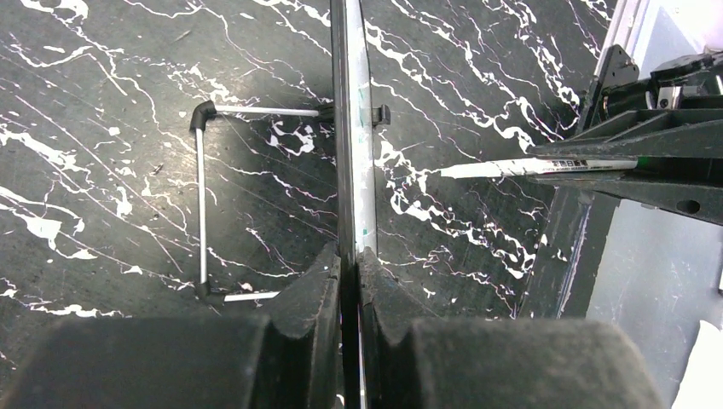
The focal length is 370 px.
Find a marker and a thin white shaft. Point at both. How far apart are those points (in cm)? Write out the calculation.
Marker: pixel (513, 166), depth ≈ 22.9 cm
Thin white shaft: pixel (222, 108), depth ≈ 29.8 cm
Gap in the image plane ≈ 21.4 cm
Depth gap = 29.8 - 22.9 = 6.9 cm
Total distance = sqrt(gap in the image plane^2 + depth gap^2) = sqrt(21.4^2 + 6.9^2) = 22.5 cm
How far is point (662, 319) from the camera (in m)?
0.580
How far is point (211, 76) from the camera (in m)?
0.296
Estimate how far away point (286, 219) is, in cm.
31.9
